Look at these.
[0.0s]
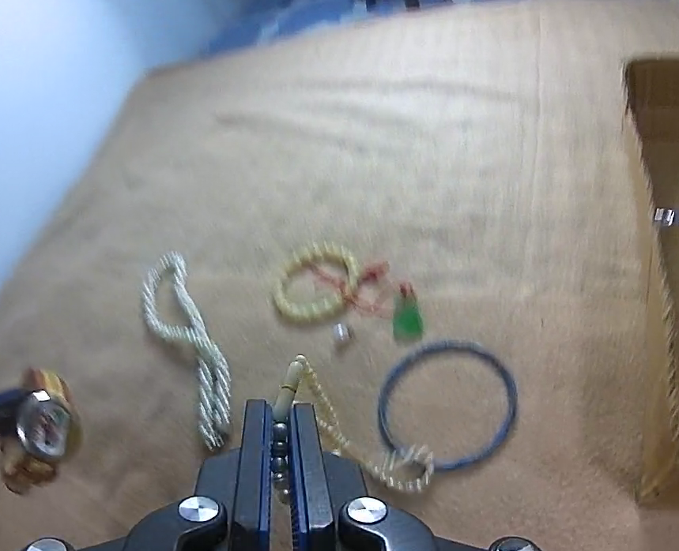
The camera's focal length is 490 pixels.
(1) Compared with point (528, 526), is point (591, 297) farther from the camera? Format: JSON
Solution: {"estimate": true}
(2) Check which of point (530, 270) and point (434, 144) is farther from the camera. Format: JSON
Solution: {"estimate": "point (434, 144)"}
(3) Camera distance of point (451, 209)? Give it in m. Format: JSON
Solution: {"estimate_m": 0.317}
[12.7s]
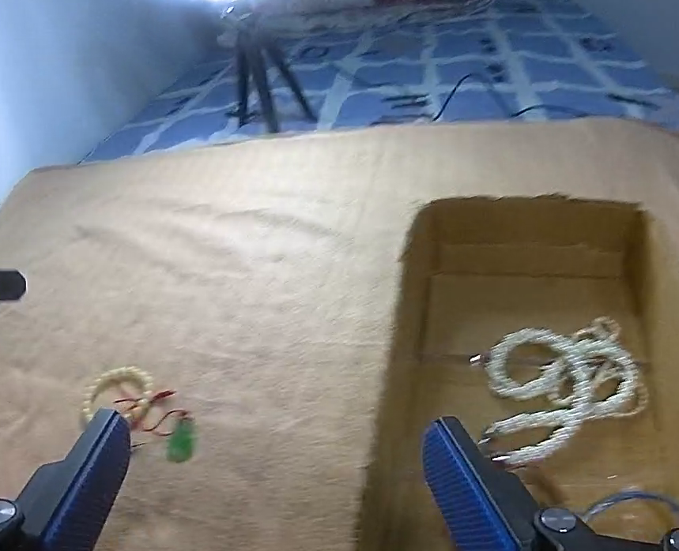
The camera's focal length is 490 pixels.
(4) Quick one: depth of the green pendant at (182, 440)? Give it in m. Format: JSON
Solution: {"estimate_m": 0.288}
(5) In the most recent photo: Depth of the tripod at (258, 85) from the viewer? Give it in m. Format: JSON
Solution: {"estimate_m": 0.582}
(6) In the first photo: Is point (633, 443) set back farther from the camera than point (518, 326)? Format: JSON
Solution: {"estimate": false}
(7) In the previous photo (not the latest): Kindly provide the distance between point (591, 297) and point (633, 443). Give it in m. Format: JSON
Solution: {"estimate_m": 0.084}
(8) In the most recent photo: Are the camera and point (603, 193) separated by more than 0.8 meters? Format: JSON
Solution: {"estimate": false}
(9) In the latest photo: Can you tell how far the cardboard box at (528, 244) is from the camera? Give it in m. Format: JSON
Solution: {"estimate_m": 0.332}
